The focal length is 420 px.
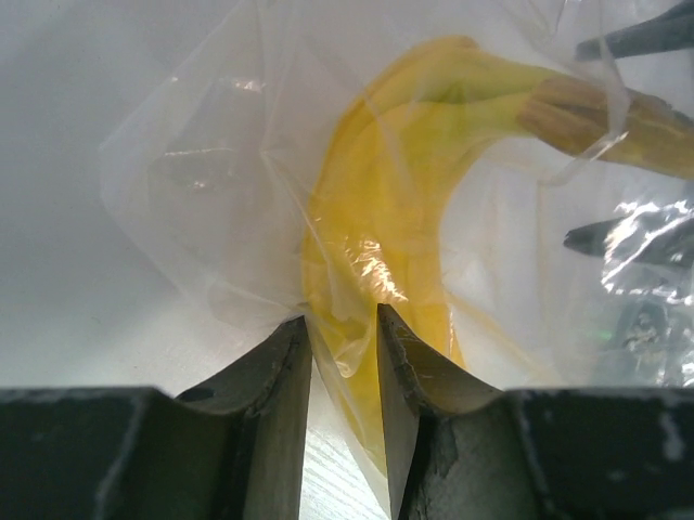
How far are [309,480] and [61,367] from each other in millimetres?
114

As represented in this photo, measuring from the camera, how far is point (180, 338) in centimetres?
15.6

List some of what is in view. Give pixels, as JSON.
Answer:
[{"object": "banana", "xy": [380, 217]}, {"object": "clear bag", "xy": [195, 184]}]

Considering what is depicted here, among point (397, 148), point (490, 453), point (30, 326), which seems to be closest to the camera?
point (490, 453)

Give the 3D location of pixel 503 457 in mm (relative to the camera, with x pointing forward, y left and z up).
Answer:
(36, -13, -17)

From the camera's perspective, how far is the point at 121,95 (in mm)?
135

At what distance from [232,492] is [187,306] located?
109mm

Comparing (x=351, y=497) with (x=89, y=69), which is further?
(x=351, y=497)

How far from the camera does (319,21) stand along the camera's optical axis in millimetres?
172

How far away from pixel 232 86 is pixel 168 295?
0.264 feet

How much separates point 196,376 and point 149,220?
0.061 meters

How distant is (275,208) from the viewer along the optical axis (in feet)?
0.539

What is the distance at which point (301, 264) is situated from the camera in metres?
0.165

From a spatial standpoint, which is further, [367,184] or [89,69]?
[367,184]

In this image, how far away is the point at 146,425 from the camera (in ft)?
0.110

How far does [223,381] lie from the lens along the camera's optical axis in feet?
0.264

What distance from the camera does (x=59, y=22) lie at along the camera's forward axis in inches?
4.88

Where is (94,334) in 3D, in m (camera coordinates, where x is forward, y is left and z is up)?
(0.139, 0.085, -0.024)
